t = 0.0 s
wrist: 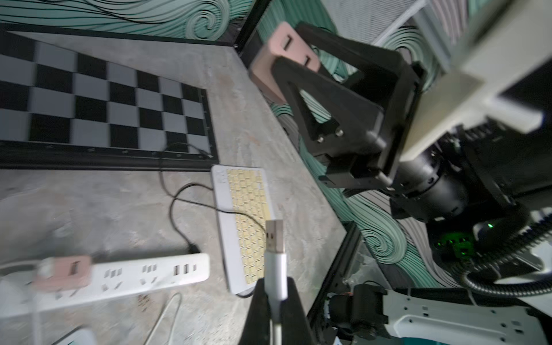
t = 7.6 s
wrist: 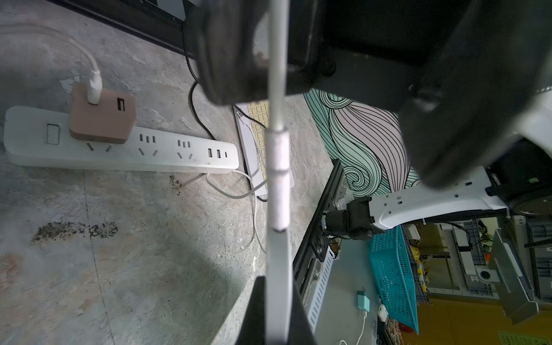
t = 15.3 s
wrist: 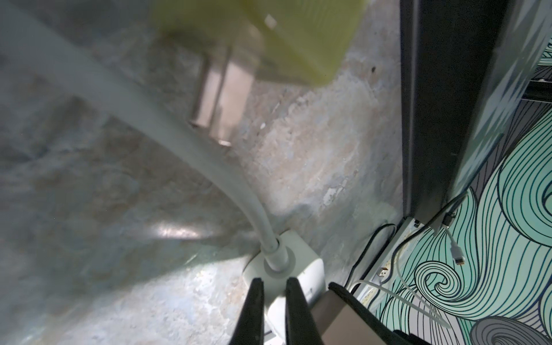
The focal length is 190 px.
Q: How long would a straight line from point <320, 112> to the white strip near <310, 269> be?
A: About 7.5 cm apart.
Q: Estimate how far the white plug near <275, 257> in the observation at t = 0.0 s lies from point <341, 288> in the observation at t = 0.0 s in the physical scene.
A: About 56.2 cm apart.
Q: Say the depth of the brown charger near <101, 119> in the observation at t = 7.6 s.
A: 16.4 cm, roughly.
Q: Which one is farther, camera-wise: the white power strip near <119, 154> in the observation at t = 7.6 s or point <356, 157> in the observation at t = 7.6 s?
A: Point <356, 157> in the observation at t = 7.6 s is farther.
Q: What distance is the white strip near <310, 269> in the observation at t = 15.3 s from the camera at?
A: About 10.3 cm from the camera.
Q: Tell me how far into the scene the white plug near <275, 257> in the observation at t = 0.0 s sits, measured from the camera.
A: Maybe 7.9 cm.
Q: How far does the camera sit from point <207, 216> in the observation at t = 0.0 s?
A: I'd estimate 39.0 cm.
